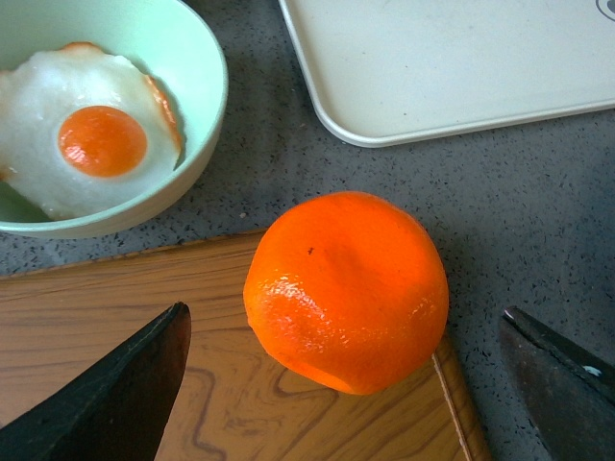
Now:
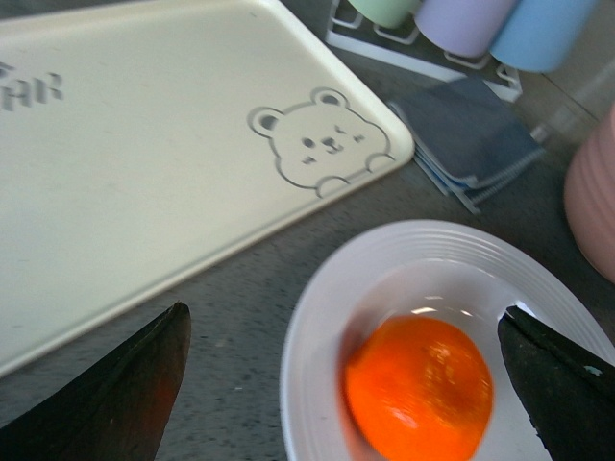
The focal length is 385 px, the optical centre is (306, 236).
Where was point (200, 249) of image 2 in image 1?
[551, 102]
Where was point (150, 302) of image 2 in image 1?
[507, 132]
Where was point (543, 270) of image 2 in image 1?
out of view
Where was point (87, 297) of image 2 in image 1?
[458, 111]
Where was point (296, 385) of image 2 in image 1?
out of view
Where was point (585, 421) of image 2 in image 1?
on the gripper
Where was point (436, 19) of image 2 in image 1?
out of view
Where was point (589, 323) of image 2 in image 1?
out of view
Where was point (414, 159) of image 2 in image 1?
out of view
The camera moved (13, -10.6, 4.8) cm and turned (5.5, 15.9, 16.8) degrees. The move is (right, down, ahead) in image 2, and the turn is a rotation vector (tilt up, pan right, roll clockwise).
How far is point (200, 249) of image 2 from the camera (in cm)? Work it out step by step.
In image 1: (551, 102)
Lens distortion: small
Without the rotation = (551, 102) rotated by (-5.5, -15.9, -16.8) degrees = (381, 112)
Shift in x = 381 − 200 = 181 px
Pixels from centre = 381 − 306 = 75 px
Depth = (focal length × move right − pixels from centre × move ahead) / shift = (385 × 13 − 75 × 4.8) / 181 = (5005 − 360) / 181 = 4645 / 181 = 25.7 cm
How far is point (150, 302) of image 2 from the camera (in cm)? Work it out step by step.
In image 1: (507, 132)
Lens distortion: small
Without the rotation = (507, 132) rotated by (-5.5, -15.9, -16.8) degrees = (355, 145)
Shift in x = 355 − 150 = 205 px
Pixels from centre = 355 − 306 = 49 px
Depth = (focal length × move right − pixels from centre × move ahead) / shift = (385 × 13 − 49 × 4.8) / 205 = (5005 − 235.2) / 205 = 4769.8 / 205 = 23.3 cm
